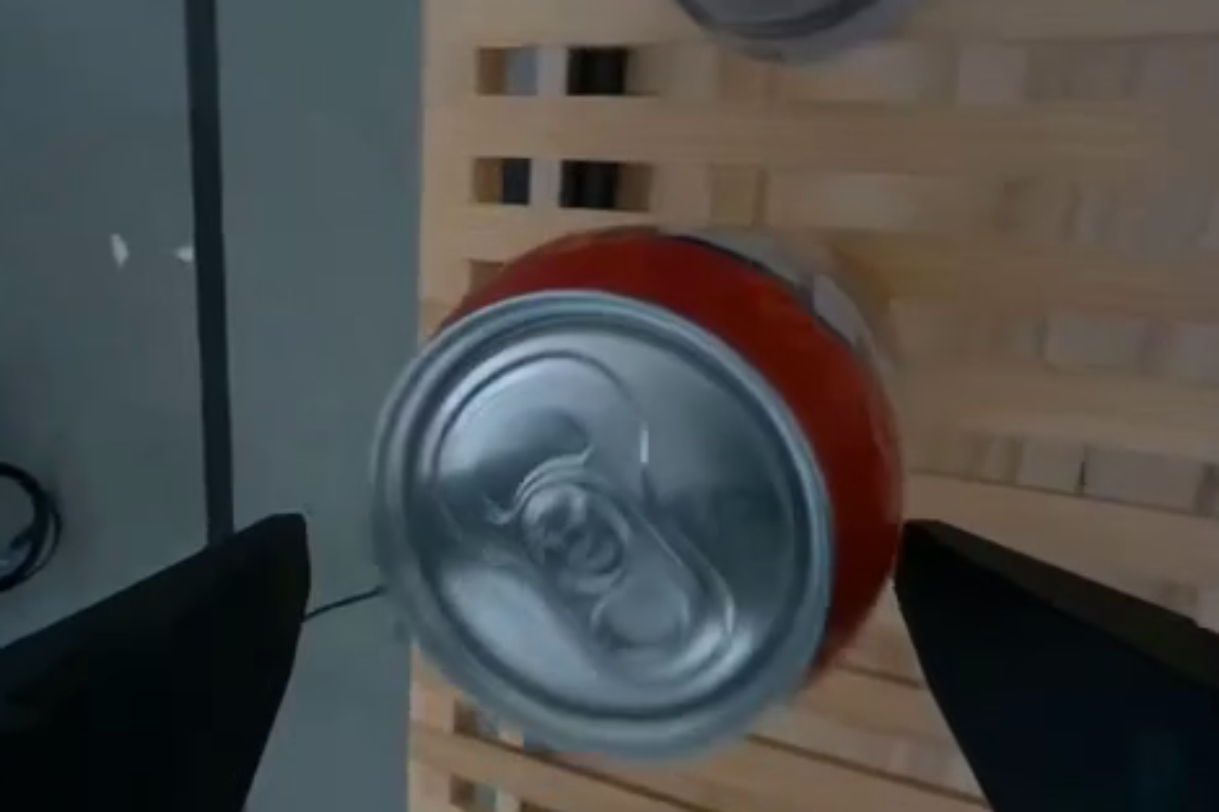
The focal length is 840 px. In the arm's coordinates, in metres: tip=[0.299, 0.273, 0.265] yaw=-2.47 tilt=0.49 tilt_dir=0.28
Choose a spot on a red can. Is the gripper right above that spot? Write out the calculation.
Red can: at (621, 527)
Spot straight below the gripper: (627, 564)
Error right in the image: about 0.006 m
Error up in the image: about 0.011 m
Image right, in the arm's axes = (cos(yaw), sin(yaw)) = (cos(-2.47), sin(-2.47)) = (-0.783, -0.622)
Image up, in the arm's axes = (-sin(yaw), cos(yaw)) = (0.622, -0.783)
Move = error right * image right + error up * image up = 0.006 * (-0.783, -0.622) + 0.011 * (0.622, -0.783) = (0.002, -0.012) m
New position = tip + move = (0.299, 0.273) + (0.002, -0.012) = (0.301, 0.261) m
Distance to move = sqrt(0.002^2 + (-0.012)^2) = 0.012 m
Lined up (within 0.02 m)? 0.012 < 0.02, so yes
